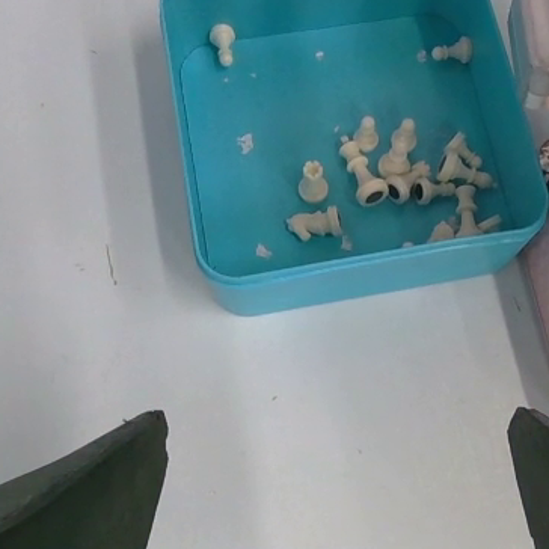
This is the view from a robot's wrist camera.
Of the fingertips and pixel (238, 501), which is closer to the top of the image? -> the fingertips
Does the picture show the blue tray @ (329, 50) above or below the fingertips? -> above
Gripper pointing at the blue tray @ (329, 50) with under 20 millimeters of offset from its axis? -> no
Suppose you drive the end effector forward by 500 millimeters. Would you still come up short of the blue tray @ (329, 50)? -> no
